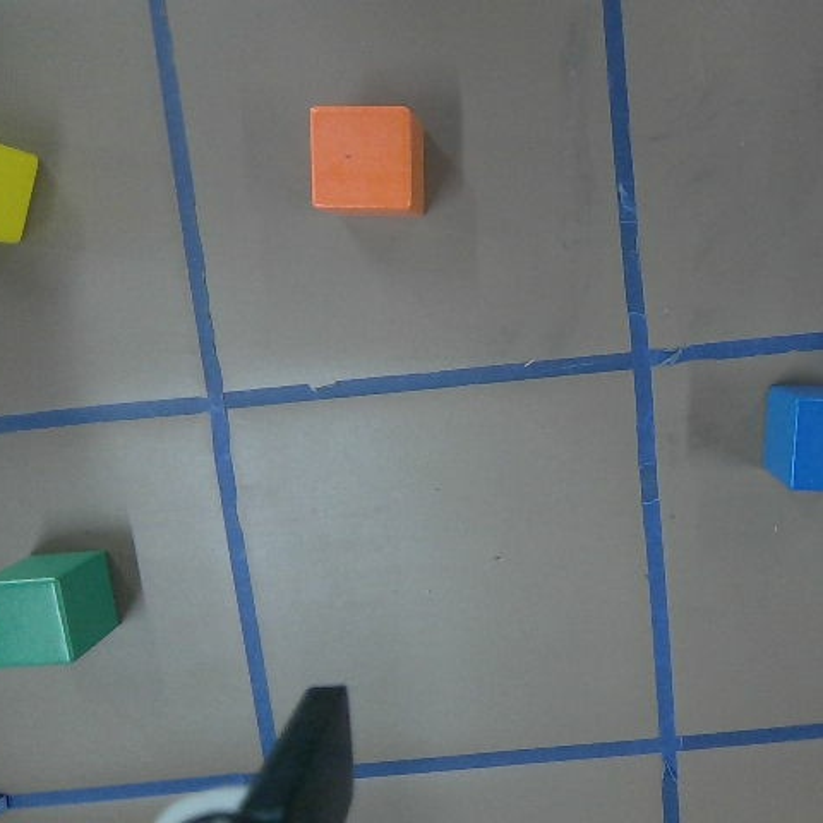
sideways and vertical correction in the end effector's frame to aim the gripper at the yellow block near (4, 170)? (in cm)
28.5 cm left, then 15.4 cm up
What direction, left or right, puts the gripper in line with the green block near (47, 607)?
Left
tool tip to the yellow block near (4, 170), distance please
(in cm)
Around 42.2 cm
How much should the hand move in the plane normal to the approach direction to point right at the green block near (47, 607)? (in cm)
27.2 cm left, then 7.7 cm down
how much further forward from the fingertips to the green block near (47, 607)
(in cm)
Around 26.0 cm
